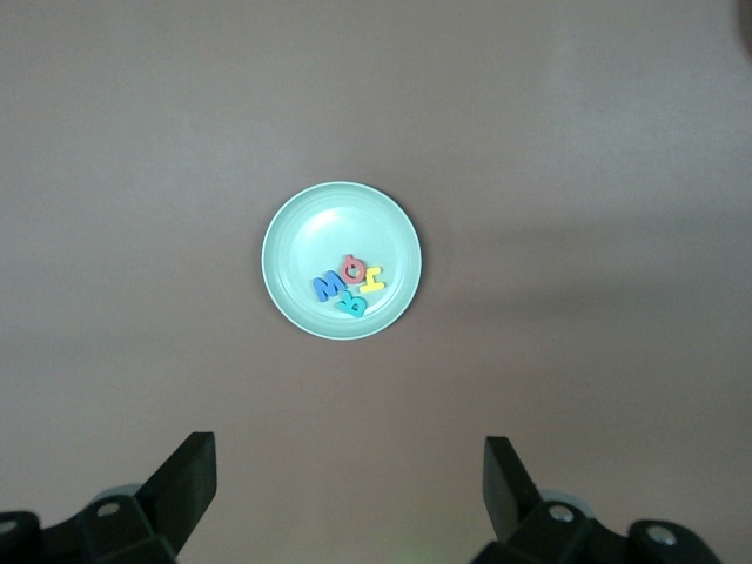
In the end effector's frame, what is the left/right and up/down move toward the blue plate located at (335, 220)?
Left 46 millimeters / up 110 millimeters.
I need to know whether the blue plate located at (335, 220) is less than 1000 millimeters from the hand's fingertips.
Yes.
